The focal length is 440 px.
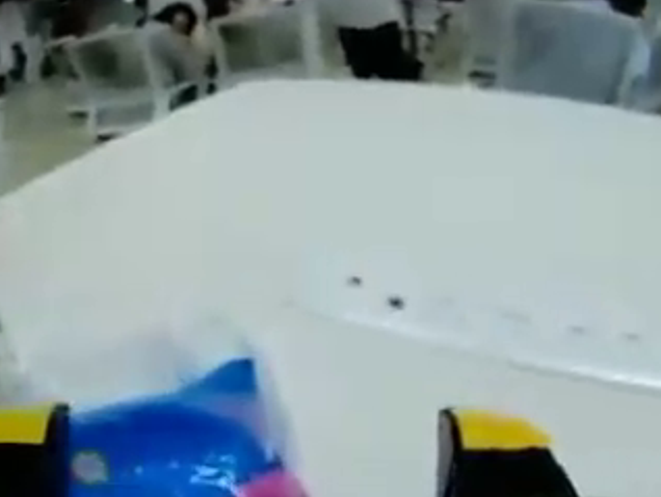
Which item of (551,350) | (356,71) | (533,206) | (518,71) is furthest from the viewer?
(356,71)

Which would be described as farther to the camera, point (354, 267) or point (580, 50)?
point (580, 50)

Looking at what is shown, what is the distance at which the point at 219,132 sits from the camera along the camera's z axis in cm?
58.3

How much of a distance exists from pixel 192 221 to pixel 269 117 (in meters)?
0.307

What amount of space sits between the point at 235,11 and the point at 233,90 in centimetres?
116.2

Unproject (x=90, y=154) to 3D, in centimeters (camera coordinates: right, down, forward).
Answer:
(-34.5, -13.5, 56.0)

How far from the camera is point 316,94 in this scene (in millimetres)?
725

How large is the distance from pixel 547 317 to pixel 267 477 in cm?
18.3

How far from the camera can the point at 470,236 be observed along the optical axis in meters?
0.323

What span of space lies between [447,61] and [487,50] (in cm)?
39.1

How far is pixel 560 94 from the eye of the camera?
115.2cm

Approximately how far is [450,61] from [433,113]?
8.868 feet

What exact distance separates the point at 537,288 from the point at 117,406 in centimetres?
24.9

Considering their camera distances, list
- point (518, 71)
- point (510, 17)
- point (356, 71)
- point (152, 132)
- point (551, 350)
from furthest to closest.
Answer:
point (356, 71) > point (518, 71) > point (510, 17) > point (152, 132) > point (551, 350)

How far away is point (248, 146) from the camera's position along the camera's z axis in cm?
52.1

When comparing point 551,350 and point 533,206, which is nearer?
point 551,350

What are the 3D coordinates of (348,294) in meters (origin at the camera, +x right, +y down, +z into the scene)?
(0.011, 0.029, 0.276)

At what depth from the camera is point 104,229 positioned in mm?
364

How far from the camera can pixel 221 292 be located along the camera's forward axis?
0.931ft

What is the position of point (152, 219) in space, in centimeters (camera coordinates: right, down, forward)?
(-16.0, -2.6, 37.6)

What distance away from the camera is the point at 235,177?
1.448 ft

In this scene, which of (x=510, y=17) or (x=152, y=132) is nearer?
(x=152, y=132)

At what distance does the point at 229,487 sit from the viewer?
0.506 ft
